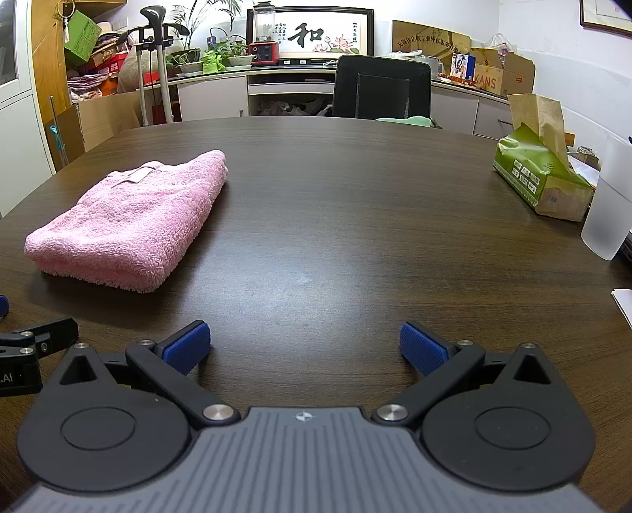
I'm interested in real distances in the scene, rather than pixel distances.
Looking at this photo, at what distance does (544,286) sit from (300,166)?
0.286 metres

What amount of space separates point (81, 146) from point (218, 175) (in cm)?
144.6

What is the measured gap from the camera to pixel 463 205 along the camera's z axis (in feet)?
0.908

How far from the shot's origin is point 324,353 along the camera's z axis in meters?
0.147

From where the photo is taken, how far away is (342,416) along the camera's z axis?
55mm

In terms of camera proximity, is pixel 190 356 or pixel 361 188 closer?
pixel 190 356

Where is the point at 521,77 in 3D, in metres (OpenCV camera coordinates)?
(1.248, -1.046, 1.114)

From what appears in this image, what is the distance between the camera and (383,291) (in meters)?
0.182

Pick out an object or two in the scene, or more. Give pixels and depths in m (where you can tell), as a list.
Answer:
- frosted plastic cup (608, 205)
- black office chair (381, 87): 1.131 m
- green tissue box (541, 182): 0.252 m

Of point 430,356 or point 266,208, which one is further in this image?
point 266,208

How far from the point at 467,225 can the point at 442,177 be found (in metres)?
0.112

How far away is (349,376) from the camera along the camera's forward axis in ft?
0.447

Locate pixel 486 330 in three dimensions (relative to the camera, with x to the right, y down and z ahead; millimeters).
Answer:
(111, 45, 154)

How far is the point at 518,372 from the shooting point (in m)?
0.065

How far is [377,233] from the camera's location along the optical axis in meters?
0.232

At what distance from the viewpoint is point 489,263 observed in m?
0.203

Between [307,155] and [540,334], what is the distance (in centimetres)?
32.8

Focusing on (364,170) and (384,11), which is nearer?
(364,170)
